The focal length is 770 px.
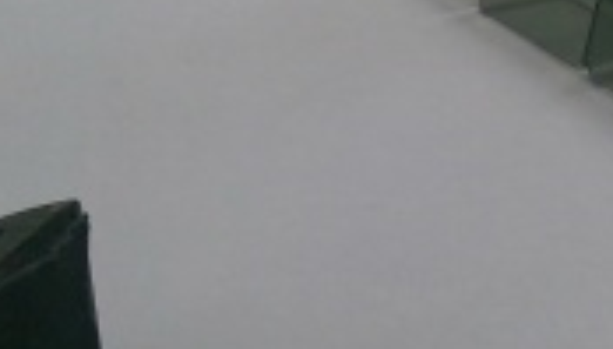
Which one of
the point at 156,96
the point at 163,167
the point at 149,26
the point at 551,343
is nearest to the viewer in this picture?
the point at 551,343

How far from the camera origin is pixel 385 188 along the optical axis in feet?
0.737

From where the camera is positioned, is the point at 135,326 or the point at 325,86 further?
the point at 325,86

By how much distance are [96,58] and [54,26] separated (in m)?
0.031

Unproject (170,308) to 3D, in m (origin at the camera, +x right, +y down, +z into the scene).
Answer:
(-0.032, 0.033, 0.188)

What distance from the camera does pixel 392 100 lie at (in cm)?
26.4

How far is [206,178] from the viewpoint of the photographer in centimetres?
22.8

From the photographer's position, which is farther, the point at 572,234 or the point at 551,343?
the point at 572,234

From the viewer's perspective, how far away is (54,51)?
287 millimetres

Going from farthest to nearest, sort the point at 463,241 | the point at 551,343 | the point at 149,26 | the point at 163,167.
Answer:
the point at 149,26 → the point at 163,167 → the point at 463,241 → the point at 551,343

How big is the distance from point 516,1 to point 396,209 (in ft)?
0.413

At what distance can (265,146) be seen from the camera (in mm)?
242

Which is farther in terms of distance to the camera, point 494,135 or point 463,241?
point 494,135

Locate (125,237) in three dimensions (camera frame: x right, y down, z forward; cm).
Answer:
(-4.7, 1.7, 20.8)

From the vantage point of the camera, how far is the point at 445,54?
291 mm

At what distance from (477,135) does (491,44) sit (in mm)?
66

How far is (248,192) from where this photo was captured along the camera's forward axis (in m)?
0.223

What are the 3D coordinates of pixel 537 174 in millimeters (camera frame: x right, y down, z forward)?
(72, 0, 231)

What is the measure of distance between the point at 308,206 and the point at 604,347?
8.9 centimetres

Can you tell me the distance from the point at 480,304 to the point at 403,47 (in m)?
0.135

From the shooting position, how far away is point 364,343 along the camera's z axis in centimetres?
17.8

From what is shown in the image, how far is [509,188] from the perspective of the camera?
22.5 cm
